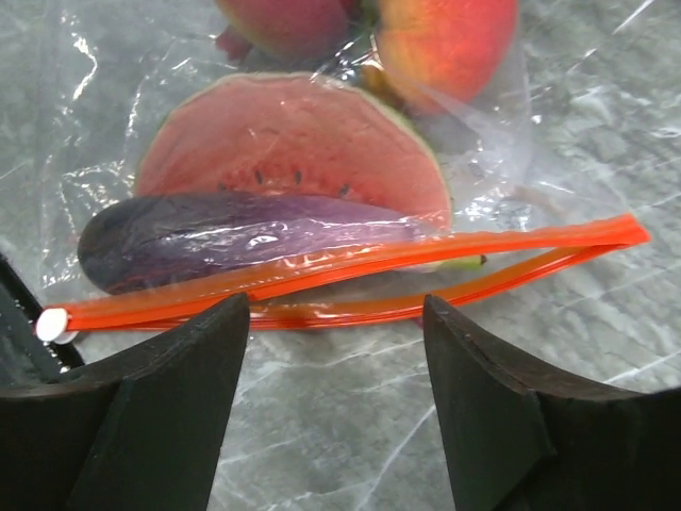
Is the gripper's horizontal pixel coordinate larger or smaller than the eggplant's, when x is measured from the right edge of the camera image? -> Smaller.
To remove the eggplant from the shot by discarding one half, left or right, which half goes? -> Left.
